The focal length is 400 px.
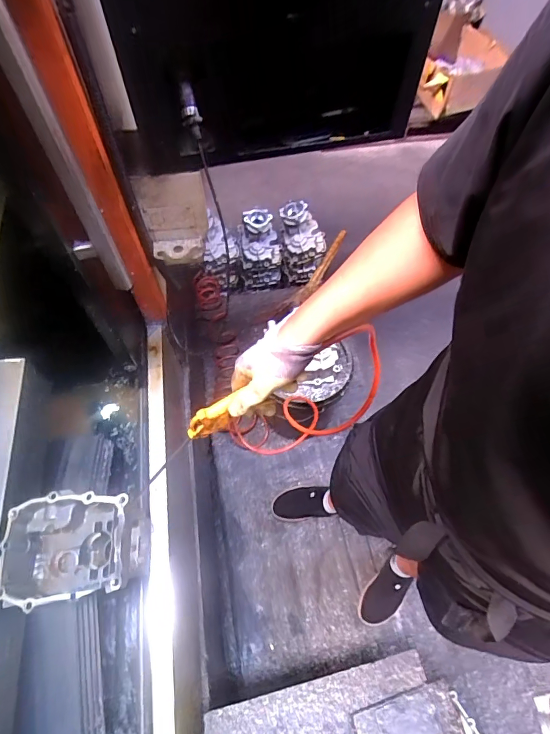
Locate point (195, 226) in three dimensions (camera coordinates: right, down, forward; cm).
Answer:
(-17.7, -31.3, 92.1)

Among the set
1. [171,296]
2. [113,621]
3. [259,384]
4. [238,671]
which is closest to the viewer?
[259,384]

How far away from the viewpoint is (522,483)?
10.64 inches

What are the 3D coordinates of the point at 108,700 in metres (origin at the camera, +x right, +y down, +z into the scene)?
(-0.355, 0.717, 0.830)

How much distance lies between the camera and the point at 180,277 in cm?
170.7

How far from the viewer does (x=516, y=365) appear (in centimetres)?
25.3

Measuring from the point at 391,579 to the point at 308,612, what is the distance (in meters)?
0.276

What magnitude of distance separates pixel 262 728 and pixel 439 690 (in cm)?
37.2

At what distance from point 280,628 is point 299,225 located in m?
1.517

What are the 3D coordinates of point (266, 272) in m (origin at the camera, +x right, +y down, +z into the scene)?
(-0.033, -0.428, 1.866)

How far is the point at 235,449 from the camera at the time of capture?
1.432 m

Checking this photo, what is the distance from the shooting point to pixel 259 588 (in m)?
1.244

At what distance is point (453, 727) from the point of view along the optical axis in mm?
748

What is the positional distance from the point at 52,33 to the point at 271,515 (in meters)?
1.270

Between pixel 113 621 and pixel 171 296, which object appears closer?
pixel 113 621

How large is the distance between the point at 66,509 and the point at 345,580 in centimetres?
89.8

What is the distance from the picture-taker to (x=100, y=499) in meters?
0.729

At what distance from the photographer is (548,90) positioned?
21.5 cm

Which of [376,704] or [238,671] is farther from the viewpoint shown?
[238,671]

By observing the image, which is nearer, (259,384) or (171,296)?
(259,384)

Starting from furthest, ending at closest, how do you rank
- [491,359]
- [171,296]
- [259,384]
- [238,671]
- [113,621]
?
[171,296] > [238,671] > [113,621] > [259,384] > [491,359]

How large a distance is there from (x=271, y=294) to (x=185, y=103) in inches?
47.92

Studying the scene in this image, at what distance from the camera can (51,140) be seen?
55.3cm
